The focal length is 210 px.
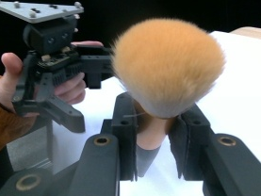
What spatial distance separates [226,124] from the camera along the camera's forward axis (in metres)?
0.286

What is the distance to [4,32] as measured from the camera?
93.9 cm

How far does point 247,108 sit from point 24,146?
159.0 centimetres

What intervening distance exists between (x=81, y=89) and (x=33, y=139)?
1.480 metres

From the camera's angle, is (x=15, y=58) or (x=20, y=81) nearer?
(x=20, y=81)

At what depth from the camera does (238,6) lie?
1.217 meters

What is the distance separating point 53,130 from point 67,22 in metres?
0.247

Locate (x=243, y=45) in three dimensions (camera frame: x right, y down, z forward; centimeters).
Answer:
(25.9, -12.0, 46.1)

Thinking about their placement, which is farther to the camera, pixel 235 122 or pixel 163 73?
pixel 235 122

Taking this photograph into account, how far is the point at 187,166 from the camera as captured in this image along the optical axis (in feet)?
0.265

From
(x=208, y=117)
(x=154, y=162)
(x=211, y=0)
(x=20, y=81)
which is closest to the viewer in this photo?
(x=20, y=81)

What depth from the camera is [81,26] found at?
1081 mm

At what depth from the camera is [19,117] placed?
11.30 inches

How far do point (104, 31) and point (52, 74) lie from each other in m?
0.978

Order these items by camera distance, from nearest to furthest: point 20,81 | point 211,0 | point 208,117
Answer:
point 20,81 → point 208,117 → point 211,0

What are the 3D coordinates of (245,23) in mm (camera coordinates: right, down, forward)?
(711, -463, 1242)

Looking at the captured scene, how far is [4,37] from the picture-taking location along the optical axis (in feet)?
3.114

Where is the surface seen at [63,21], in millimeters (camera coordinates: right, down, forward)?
(-77, -89, 235)

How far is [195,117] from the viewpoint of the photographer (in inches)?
3.16

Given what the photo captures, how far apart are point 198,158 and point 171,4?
50.58 inches

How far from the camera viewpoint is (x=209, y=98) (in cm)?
34.5

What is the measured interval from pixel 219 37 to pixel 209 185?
541 millimetres
